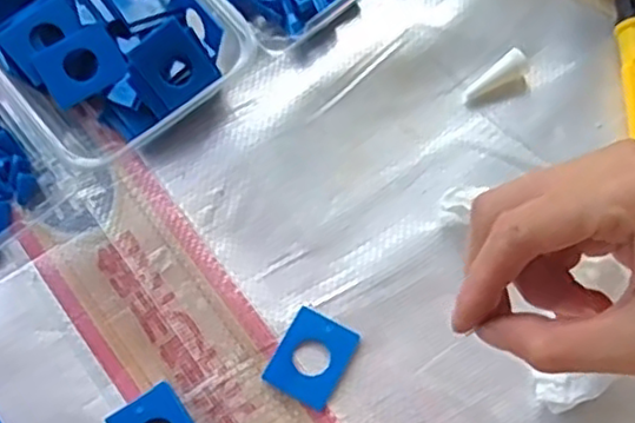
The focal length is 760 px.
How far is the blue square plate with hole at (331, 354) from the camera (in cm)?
35.5
